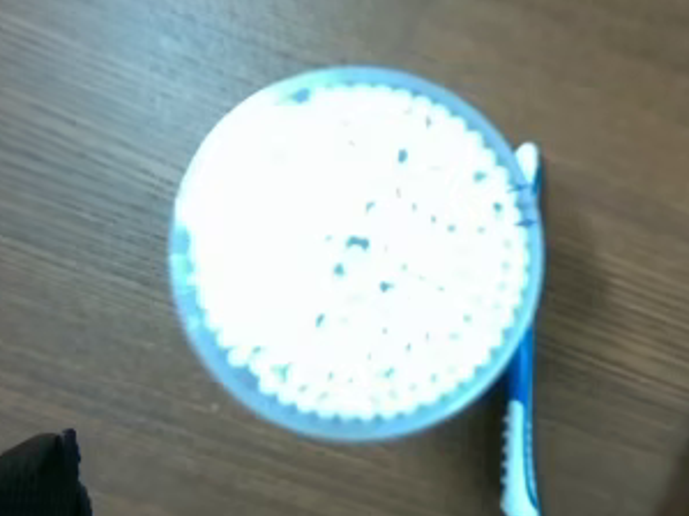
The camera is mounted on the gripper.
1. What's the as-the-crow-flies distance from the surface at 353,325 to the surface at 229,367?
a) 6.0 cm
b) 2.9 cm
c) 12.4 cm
b)
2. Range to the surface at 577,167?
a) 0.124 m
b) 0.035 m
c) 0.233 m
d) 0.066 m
c)
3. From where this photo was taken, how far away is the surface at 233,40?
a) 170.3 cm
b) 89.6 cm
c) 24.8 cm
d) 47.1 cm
c)
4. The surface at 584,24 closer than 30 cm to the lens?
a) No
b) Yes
b)
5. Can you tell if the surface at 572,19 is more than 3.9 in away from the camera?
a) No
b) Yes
b)
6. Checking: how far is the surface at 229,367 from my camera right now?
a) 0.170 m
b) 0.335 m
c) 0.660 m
a)
